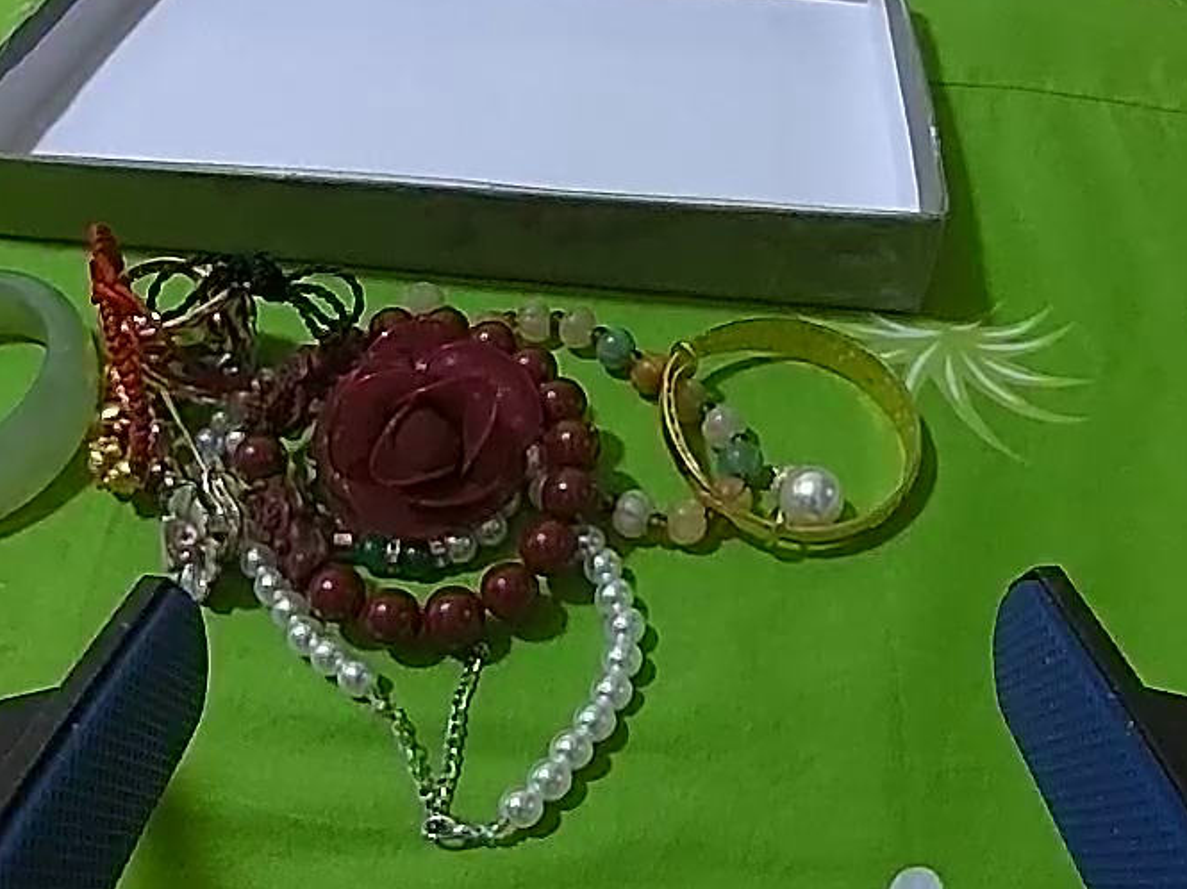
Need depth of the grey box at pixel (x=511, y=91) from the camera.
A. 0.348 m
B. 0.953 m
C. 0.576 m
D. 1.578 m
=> A
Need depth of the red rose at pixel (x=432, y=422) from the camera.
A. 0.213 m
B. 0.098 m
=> A
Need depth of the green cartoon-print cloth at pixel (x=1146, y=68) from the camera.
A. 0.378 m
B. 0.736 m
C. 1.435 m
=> A
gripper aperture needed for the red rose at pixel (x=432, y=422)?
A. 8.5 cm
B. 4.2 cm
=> B
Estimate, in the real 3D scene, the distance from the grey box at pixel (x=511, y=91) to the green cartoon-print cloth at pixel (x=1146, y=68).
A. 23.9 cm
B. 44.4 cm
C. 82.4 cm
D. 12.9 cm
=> A
